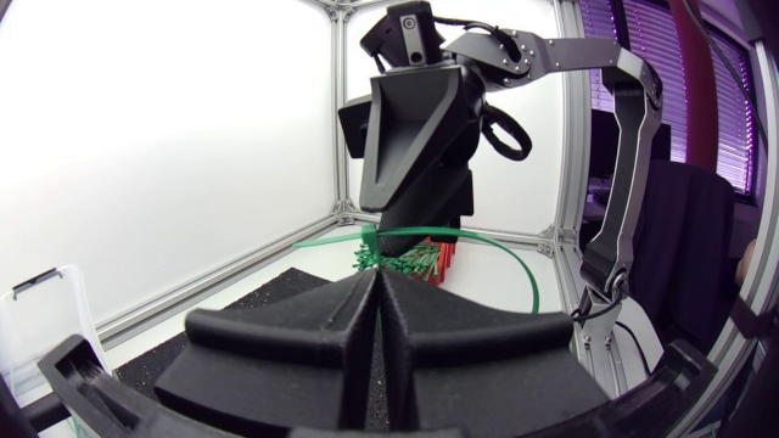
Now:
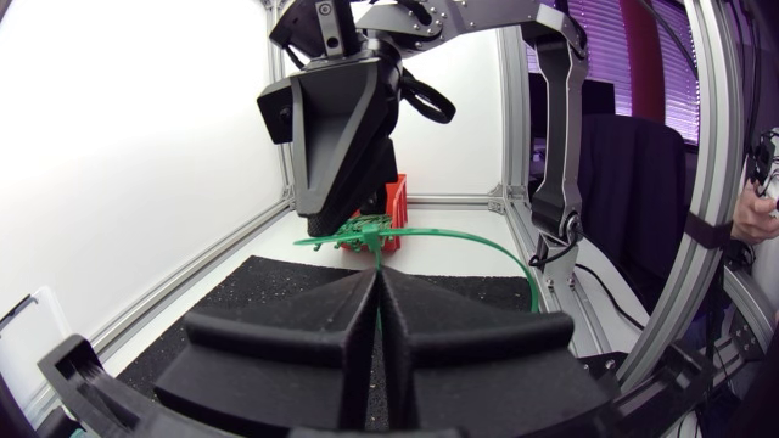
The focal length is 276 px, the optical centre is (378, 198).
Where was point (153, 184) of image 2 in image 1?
[199, 184]
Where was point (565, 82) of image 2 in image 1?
[637, 131]
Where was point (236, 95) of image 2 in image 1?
[294, 105]
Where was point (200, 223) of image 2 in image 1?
[243, 228]
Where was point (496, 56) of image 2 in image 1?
[559, 87]
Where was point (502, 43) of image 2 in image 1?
[566, 75]
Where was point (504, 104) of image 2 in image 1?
[565, 141]
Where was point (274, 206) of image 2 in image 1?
[321, 220]
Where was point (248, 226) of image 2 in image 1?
[292, 237]
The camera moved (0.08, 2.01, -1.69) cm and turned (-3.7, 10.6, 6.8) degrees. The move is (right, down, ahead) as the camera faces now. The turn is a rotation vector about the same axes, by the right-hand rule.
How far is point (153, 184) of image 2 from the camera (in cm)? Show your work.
Match in image 1: (199, 184)
Lens distortion: too large to triangulate
Estimated depth ≈ 44.0 cm
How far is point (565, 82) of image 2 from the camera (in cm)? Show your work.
Match in image 1: (637, 131)
Lens distortion: too large to triangulate
Estimated depth ≈ 26.9 cm
